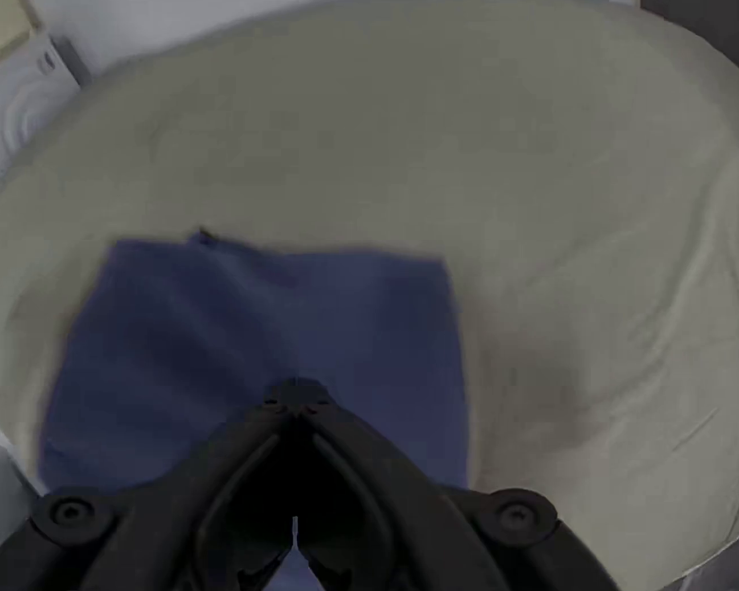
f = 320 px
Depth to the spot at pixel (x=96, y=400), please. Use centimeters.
14.3 cm
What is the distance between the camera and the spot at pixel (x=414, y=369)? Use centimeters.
17.5 cm
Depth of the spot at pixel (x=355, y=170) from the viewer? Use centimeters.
23.5 cm
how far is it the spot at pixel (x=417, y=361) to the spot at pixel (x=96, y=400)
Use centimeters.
19.3 cm
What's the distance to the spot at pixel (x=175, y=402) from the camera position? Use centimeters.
15.8 cm
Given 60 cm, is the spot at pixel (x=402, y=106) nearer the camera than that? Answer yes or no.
yes
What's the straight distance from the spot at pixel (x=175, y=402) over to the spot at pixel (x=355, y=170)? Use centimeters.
20.3 cm
